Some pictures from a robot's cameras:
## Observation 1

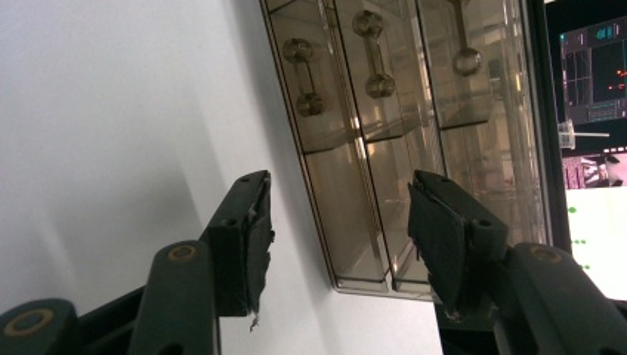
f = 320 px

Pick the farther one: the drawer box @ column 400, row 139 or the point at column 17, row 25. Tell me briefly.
The drawer box @ column 400, row 139, by depth.
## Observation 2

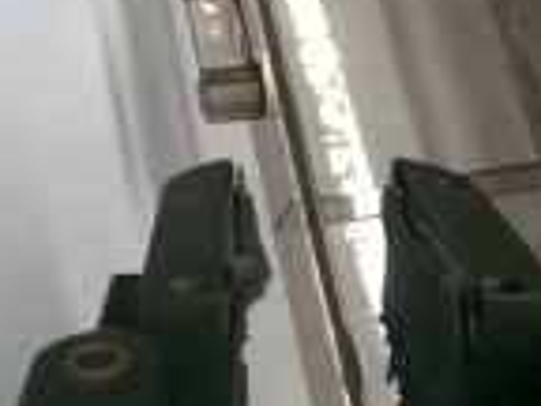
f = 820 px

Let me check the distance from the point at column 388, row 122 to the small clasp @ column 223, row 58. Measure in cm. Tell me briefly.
Around 6.8 cm, point to point.
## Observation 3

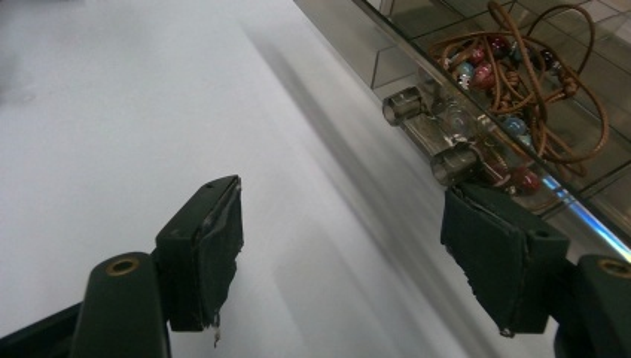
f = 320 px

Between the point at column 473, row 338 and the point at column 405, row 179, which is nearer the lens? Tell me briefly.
The point at column 473, row 338, it seems.
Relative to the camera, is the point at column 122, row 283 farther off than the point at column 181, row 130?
Nope.
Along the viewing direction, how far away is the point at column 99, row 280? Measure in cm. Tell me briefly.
6.1 cm or so.
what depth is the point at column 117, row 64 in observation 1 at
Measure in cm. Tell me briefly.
Maybe 10.1 cm.
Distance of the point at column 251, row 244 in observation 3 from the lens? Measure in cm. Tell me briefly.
Roughly 12.8 cm from the viewpoint.
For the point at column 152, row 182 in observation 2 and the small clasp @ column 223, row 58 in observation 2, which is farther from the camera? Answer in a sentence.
The point at column 152, row 182 in observation 2 is further.
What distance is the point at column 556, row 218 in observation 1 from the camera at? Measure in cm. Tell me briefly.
12.1 cm.
